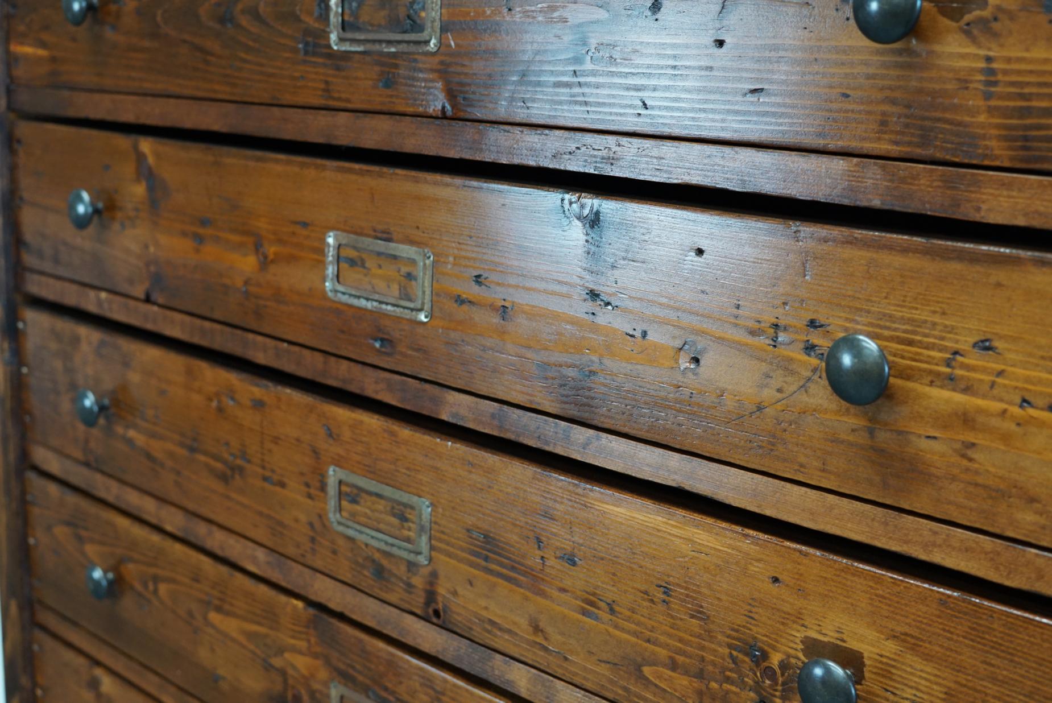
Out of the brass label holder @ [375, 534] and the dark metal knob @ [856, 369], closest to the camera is the dark metal knob.
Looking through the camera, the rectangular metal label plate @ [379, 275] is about 30.6 inches away.
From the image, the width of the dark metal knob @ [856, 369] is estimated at 1.2 inches.
